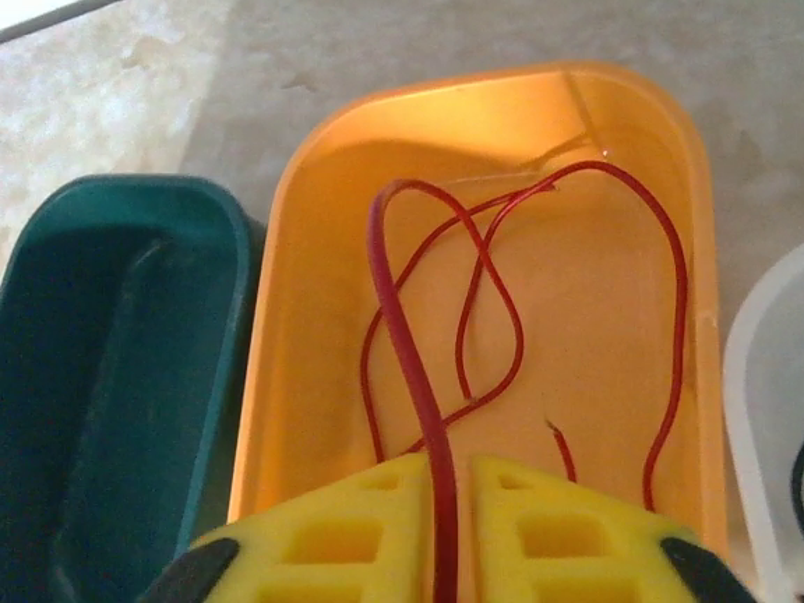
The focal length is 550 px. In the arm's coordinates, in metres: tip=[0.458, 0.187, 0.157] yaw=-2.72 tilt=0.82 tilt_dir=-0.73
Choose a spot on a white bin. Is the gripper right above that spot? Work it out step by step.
White bin: at (801, 320)
Spot straight below the gripper: (588, 451)
Gap right in the picture ≈ 0.075 m
Gap up in the picture ≈ 0.040 m
Picture right, in the arm's axes = (cos(yaw), sin(yaw)) = (cos(-2.72), sin(-2.72)) = (-0.912, -0.409)
Picture up, in the arm's axes = (-sin(yaw), cos(yaw)) = (0.409, -0.912)
Move = gap right * picture right + gap up * picture up = 0.075 * (-0.912, -0.409) + 0.040 * (0.409, -0.912) = (-0.052, -0.067) m
Goal = tip + move = (0.458, 0.187) + (-0.052, -0.067) = (0.406, 0.120) m
Length of the move = sqrt((-0.052)^2 + (-0.067)^2) = 0.085 m
Lined up (within 0.02 m)? 0.085 >= 0.02, so no
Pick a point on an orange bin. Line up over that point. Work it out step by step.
Orange bin: at (581, 253)
Spot straight below the gripper: (588, 451)
Gap right in the picture ≈ 0.005 m
Gap up in the picture ≈ 0.081 m
Picture right, in the arm's axes = (cos(yaw), sin(yaw)) = (cos(-2.72), sin(-2.72)) = (-0.912, -0.409)
Picture up, in the arm's axes = (-sin(yaw), cos(yaw)) = (0.409, -0.912)
Move = gap right * picture right + gap up * picture up = 0.005 * (-0.912, -0.409) + 0.081 * (0.409, -0.912) = (0.029, -0.076) m
Goal = tip + move = (0.458, 0.187) + (0.029, -0.076) = (0.487, 0.111) m
Length of the move = sqrt(0.029^2 + (-0.076)^2) = 0.081 m
Lined up before the move (within 0.02 m)? 0.081 >= 0.02, so no
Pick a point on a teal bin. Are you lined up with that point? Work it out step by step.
Teal bin: at (129, 289)
Spot straight below the gripper: (588, 451)
Gap right in the picture ≈ -0.263 m
Gap up in the picture ≈ 0.093 m
Picture right, in the arm's axes = (cos(yaw), sin(yaw)) = (cos(-2.72), sin(-2.72)) = (-0.912, -0.409)
Picture up, in the arm's axes = (-sin(yaw), cos(yaw)) = (0.409, -0.912)
Move = gap right * picture right + gap up * picture up = -0.263 * (-0.912, -0.409) + 0.093 * (0.409, -0.912) = (0.278, 0.023) m
Goal = tip + move = (0.458, 0.187) + (0.278, 0.023) = (0.736, 0.210) m
Length of the move = sqrt(0.278^2 + 0.023^2) = 0.279 m
Lined up (within 0.02 m)? 0.279 >= 0.02, so no
